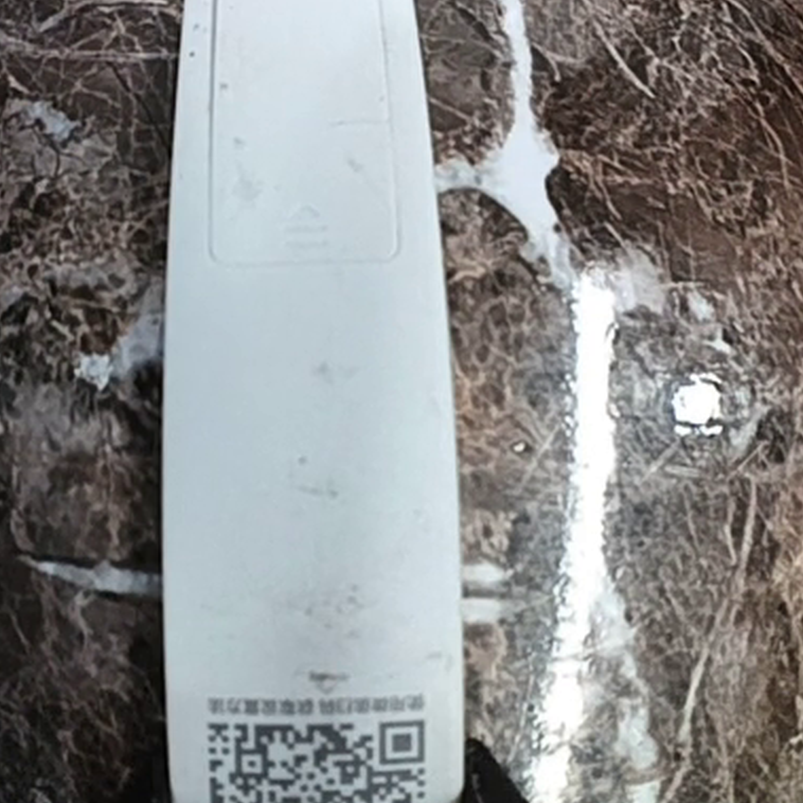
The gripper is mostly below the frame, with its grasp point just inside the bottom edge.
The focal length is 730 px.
Is the QR label within a radius of 8 mm around the gripper fingertips? (Y/N)

N

